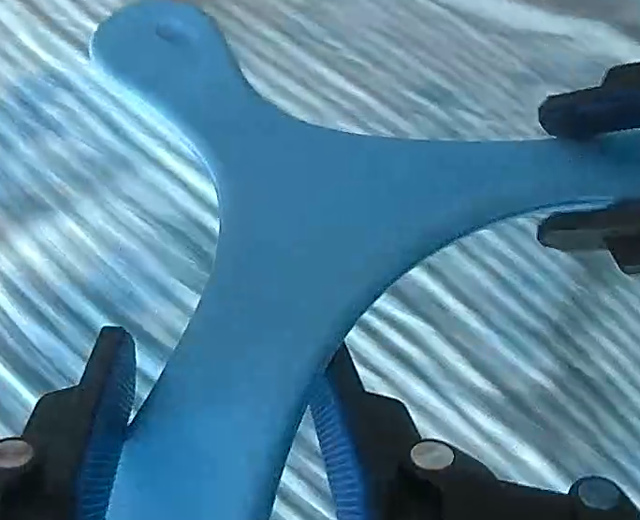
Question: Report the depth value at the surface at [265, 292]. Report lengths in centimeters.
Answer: 12.6 centimeters

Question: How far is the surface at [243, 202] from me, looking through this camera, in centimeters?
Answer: 13.8 centimeters

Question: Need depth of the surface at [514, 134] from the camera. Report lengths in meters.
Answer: 0.224 meters

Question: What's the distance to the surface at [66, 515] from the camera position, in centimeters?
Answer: 6.4 centimeters

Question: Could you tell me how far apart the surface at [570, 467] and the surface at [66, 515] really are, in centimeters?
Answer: 17.5 centimeters

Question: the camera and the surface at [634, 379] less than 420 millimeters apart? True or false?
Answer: true

